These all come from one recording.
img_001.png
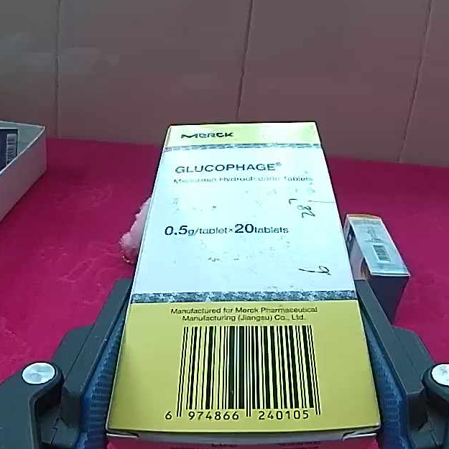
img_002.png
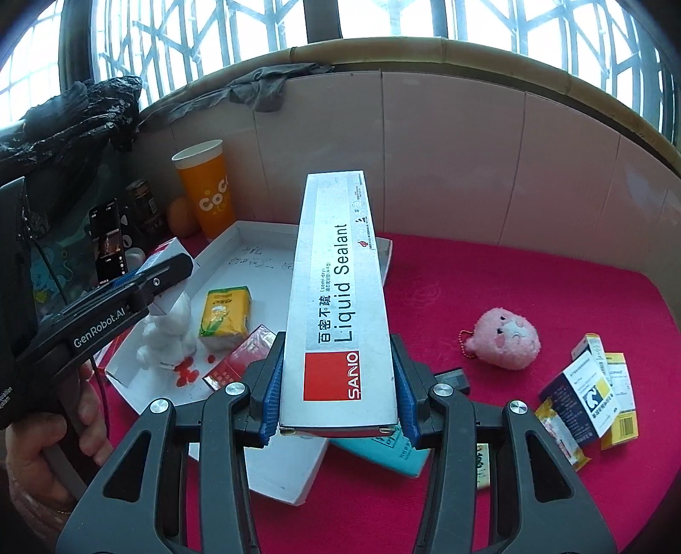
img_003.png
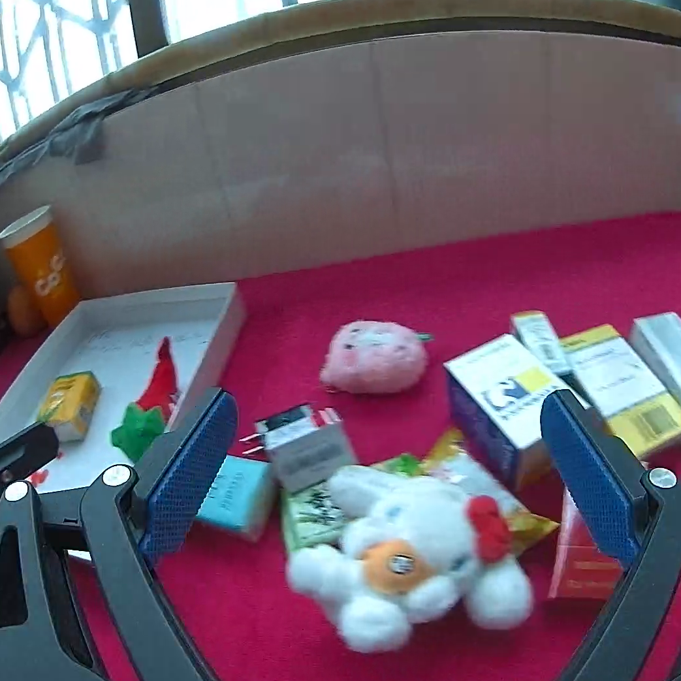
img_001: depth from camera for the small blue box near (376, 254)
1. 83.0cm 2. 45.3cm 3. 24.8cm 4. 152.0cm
3
